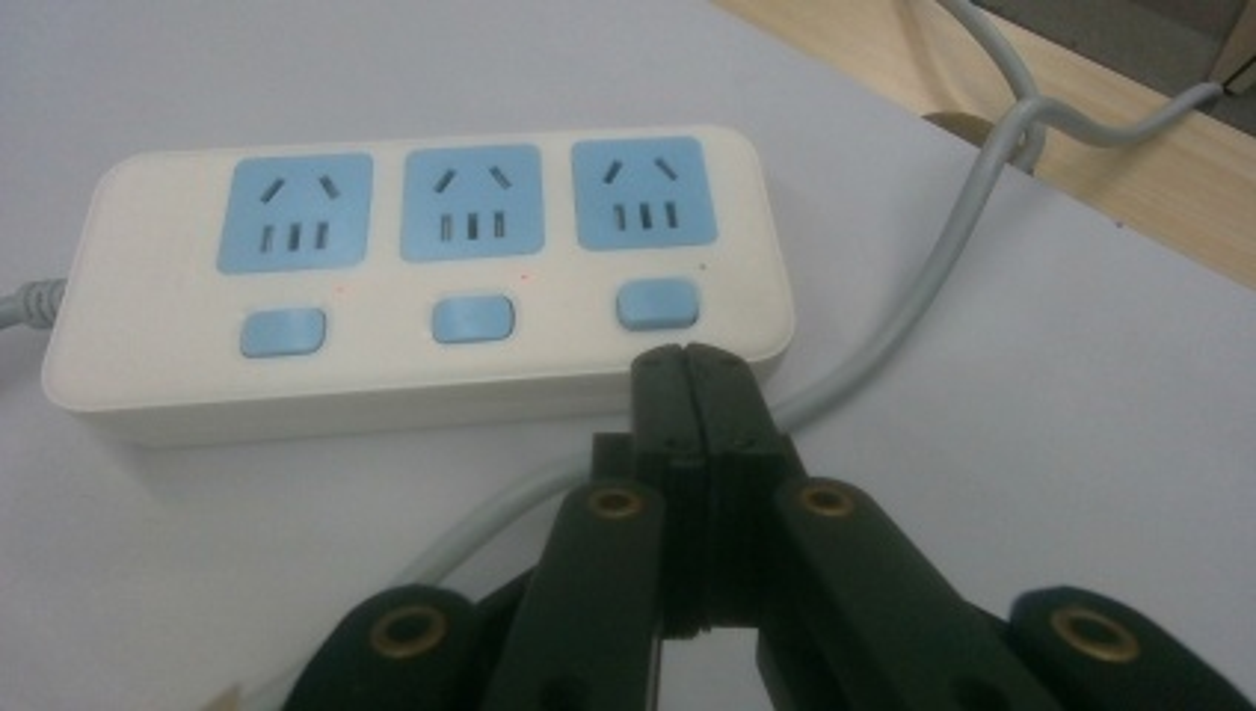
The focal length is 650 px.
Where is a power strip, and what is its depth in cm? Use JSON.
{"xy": [413, 279], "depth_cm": 15.0}
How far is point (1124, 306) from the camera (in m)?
0.191
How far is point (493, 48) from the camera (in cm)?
22.3
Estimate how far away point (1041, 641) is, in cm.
5.4
